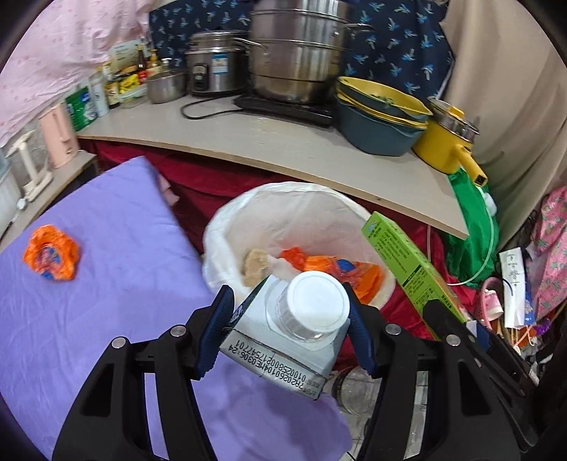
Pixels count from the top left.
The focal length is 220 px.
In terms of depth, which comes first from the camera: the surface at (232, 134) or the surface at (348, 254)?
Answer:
Closer: the surface at (348, 254)
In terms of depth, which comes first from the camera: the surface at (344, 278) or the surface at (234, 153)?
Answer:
Closer: the surface at (344, 278)
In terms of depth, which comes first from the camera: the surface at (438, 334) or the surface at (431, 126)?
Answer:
Closer: the surface at (438, 334)
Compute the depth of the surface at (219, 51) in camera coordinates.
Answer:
Maybe 20.1 inches.
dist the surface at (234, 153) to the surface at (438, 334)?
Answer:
The distance is about 16.3 inches.
